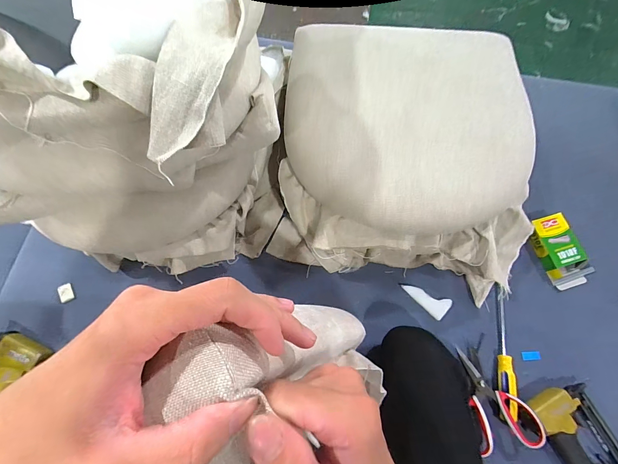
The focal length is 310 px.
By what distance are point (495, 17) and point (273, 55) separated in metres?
2.356

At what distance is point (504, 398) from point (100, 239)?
75.5 centimetres

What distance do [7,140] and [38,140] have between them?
4.7cm

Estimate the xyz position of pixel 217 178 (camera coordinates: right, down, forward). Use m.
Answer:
(-0.152, -0.089, 0.520)

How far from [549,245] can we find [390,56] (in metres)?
0.520

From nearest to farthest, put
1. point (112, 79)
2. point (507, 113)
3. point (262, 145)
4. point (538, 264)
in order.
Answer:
point (112, 79), point (262, 145), point (507, 113), point (538, 264)

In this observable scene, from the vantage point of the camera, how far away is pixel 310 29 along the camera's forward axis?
642 mm

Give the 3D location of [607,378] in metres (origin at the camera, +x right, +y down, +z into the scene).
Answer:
(0.640, 0.314, 0.669)

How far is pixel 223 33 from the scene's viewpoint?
0.311 meters

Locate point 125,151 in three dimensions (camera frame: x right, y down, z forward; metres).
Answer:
(-0.219, -0.096, 0.373)

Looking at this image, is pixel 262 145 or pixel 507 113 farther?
pixel 507 113

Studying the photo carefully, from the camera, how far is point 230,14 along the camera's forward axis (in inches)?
12.37

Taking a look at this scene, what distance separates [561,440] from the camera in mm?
552

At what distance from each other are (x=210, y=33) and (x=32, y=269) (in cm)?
70.5

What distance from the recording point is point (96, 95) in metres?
0.306

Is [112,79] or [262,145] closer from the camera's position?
[112,79]

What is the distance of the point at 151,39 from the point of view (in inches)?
11.98

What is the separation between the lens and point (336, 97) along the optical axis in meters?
0.551

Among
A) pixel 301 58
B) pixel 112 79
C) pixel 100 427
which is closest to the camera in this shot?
pixel 100 427

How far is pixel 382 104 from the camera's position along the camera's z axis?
0.548 meters

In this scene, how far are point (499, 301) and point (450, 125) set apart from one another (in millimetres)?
377

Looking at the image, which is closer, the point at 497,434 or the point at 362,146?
the point at 362,146

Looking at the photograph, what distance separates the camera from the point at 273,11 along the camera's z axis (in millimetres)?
2000
